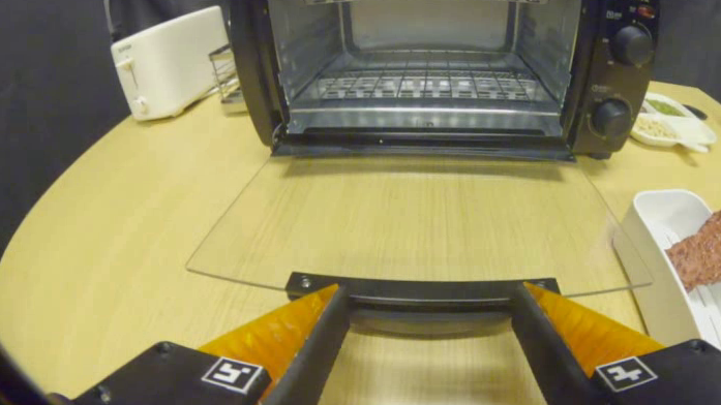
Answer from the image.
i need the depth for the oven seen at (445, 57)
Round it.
40 cm
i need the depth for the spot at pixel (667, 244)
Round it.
16 cm
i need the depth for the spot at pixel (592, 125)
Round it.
22 cm
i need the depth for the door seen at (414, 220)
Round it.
24 cm
